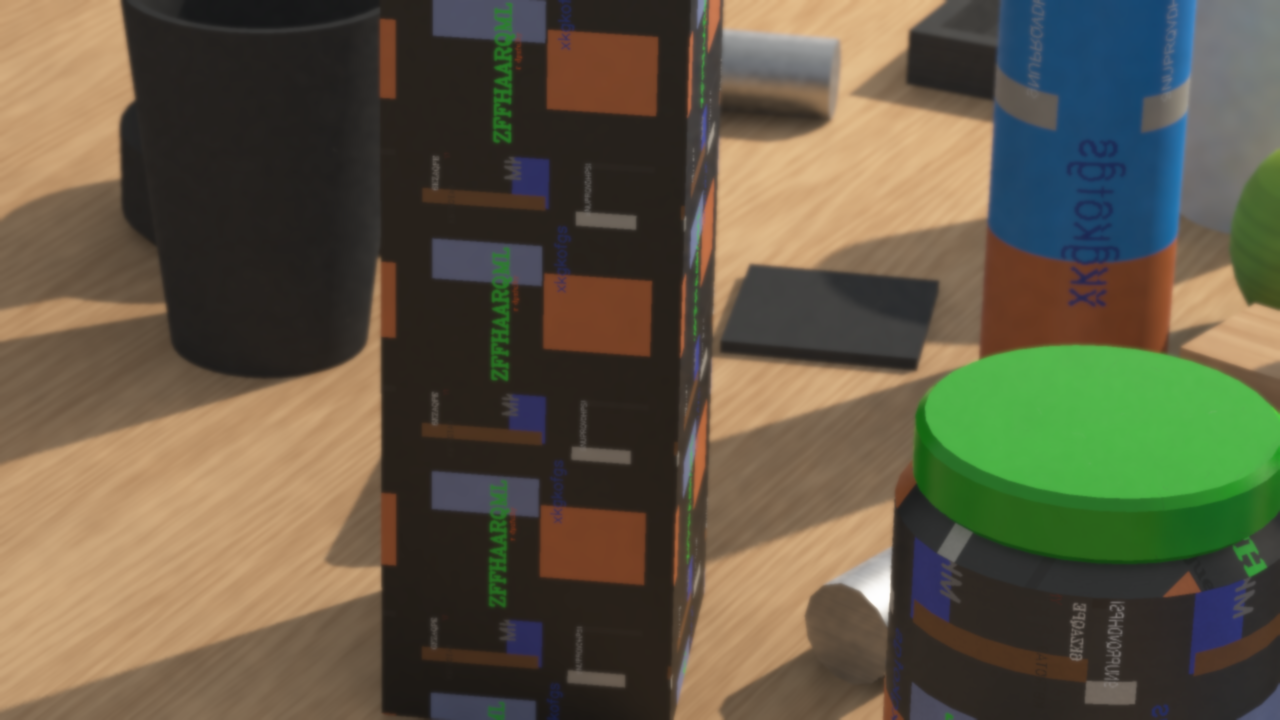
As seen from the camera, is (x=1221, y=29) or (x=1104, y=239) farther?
(x=1221, y=29)

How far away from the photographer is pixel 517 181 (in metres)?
0.984

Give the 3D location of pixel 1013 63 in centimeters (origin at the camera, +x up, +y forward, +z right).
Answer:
(8.1, 117.5, 10.2)

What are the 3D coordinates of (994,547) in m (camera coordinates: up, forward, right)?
(-0.038, 0.884, 0.073)

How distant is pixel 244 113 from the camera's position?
46.33 inches

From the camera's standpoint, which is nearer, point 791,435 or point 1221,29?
point 791,435

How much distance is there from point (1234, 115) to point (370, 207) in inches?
10.89

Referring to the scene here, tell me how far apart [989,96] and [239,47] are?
0.346m

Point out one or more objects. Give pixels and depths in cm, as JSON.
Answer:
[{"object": "tile", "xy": [831, 317], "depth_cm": 125.8}]

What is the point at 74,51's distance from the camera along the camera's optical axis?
4.768 feet

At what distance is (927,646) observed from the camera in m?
0.901

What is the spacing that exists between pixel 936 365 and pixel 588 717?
0.238 m

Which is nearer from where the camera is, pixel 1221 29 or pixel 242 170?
pixel 242 170

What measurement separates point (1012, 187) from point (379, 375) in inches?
7.38

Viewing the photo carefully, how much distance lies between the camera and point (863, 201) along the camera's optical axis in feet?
4.427

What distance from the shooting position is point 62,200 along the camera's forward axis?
1.335 m

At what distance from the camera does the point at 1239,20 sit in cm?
129.5

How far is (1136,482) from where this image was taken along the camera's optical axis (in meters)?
0.877
